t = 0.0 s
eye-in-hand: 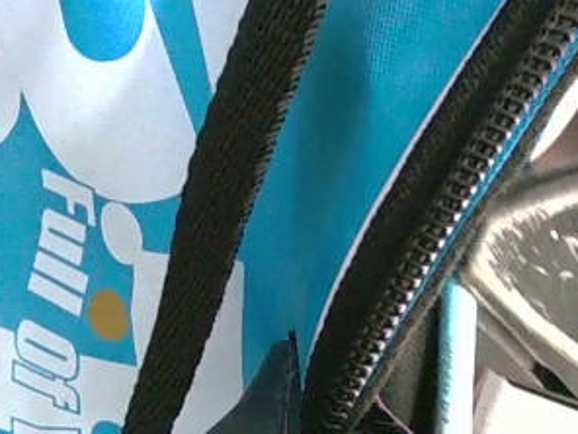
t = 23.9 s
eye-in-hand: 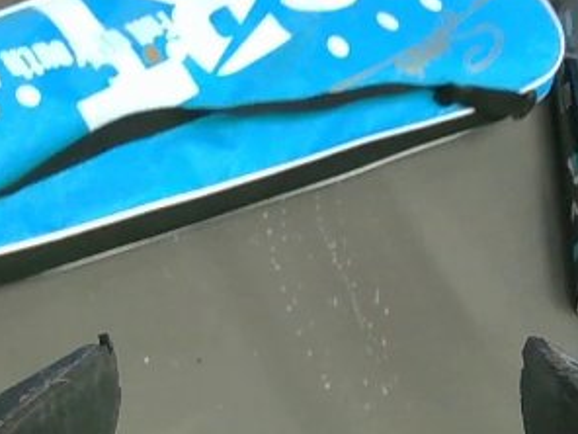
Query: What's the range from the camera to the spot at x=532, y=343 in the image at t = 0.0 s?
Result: About 0.162 metres.
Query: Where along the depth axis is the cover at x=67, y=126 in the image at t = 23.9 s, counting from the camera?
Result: About 0.404 metres from the camera.
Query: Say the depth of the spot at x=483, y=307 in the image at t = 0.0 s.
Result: The spot at x=483, y=307 in the image at t = 0.0 s sits about 0.156 metres away.
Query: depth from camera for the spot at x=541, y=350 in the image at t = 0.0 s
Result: Maybe 0.165 metres.
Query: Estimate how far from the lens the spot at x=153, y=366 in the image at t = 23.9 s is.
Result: Maybe 0.400 metres.
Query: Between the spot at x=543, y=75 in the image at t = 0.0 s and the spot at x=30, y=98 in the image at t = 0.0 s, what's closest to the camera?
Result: It looks like the spot at x=543, y=75 in the image at t = 0.0 s is nearer.
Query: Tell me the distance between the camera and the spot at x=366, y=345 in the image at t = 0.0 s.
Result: Roughly 0.094 metres from the viewpoint.
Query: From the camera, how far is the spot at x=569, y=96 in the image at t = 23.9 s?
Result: Roughly 0.681 metres from the viewpoint.
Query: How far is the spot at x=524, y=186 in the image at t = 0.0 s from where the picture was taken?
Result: 0.159 metres or so.
